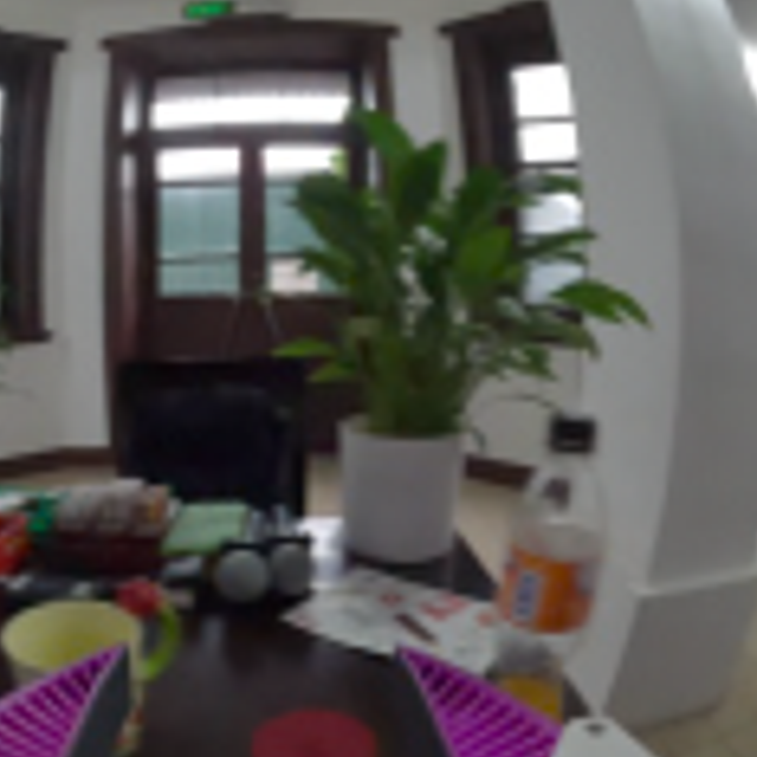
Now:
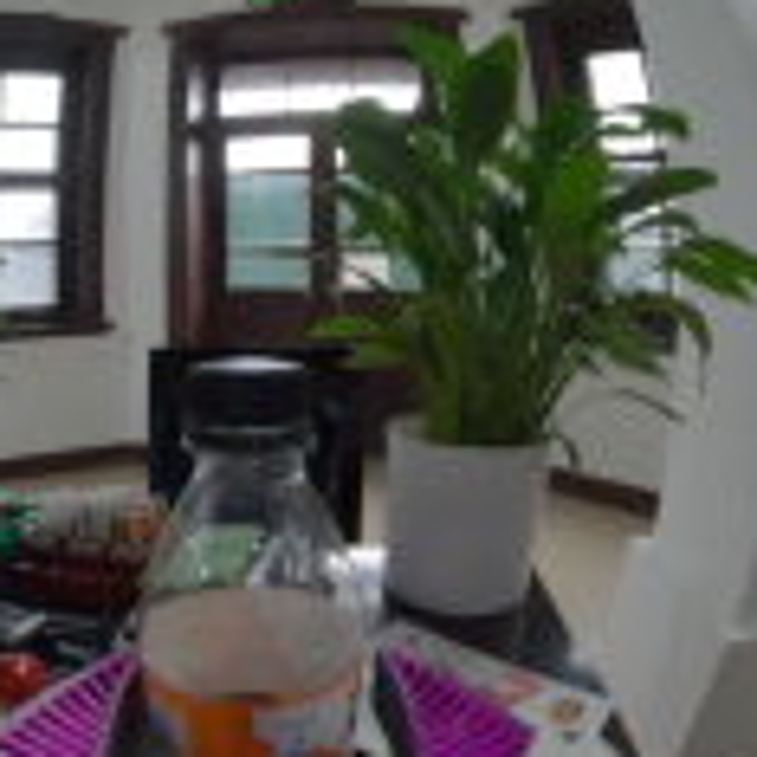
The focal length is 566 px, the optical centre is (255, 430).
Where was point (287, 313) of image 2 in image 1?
[217, 319]
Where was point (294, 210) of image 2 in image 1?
[223, 219]
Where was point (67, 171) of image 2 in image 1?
[8, 183]
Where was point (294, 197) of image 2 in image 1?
[223, 207]
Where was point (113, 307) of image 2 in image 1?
[51, 316]
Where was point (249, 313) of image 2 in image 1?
[181, 319]
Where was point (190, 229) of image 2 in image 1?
[126, 238]
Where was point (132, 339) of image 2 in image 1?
[70, 347]
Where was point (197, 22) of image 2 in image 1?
[134, 36]
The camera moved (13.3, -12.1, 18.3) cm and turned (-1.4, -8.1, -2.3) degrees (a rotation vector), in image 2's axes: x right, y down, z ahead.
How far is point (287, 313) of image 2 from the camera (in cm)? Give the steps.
Same point in image 1: (217, 319)
Lens distortion: small
Corrected for the turn = (217, 319) rotated by (1.4, 8.1, 2.3) degrees = (302, 305)
Parallax in x = 302 − 287 = 15 px
Pixels from centre = 302 − 255 = 47 px
Depth = (focal length × move right − pixels from centre × move ahead) ÷ parallax = (566 × 13.3 − 47 × 18.3) ÷ 15 = (7527.8 − 860.1) ÷ 15 = 6667.7 ÷ 15 = 444.5 cm
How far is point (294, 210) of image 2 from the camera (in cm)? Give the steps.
Same point in image 1: (223, 219)
Lens distortion: too large to triangulate
Depth ≈ 417.5 cm
